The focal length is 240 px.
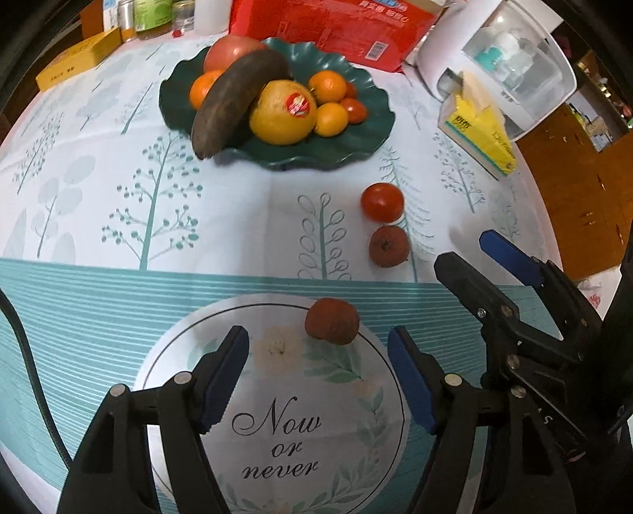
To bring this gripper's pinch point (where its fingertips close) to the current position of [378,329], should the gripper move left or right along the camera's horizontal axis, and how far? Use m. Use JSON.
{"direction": "right", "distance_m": 0.046}

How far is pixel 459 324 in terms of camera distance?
0.194 meters

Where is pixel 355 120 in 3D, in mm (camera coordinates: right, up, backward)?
(39, 146, -206)

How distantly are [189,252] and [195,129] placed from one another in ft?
0.275

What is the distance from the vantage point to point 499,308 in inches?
3.48

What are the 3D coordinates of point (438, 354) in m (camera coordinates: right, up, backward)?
(0.105, -0.073, -0.180)

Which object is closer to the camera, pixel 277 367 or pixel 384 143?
pixel 277 367

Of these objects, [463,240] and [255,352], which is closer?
[255,352]

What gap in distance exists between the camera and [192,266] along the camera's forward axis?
0.482ft

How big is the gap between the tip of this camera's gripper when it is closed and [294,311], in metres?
0.031

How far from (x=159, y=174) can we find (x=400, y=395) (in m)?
0.257

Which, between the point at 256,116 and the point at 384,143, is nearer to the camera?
the point at 256,116

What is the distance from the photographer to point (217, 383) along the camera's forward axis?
0.250 feet

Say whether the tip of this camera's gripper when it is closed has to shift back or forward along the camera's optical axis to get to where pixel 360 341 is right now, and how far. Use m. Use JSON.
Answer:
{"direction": "forward", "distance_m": 0.034}

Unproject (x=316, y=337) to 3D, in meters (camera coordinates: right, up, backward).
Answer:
(0.001, -0.041, -0.140)

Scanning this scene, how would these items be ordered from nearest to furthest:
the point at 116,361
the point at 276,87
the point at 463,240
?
1. the point at 116,361
2. the point at 276,87
3. the point at 463,240

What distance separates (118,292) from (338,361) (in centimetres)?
16.0

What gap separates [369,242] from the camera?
188mm

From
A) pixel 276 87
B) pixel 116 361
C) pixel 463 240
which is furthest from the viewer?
pixel 463 240

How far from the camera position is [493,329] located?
0.088 metres

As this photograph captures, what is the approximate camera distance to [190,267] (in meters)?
0.146

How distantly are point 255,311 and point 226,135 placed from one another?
11.9cm

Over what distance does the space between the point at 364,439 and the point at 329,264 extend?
135 millimetres

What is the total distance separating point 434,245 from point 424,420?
17.8cm

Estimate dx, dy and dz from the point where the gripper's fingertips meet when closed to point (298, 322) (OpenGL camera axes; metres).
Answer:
(-0.011, -0.001, -0.026)

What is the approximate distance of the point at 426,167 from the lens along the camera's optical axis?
24.0 centimetres

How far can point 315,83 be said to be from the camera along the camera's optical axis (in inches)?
7.30
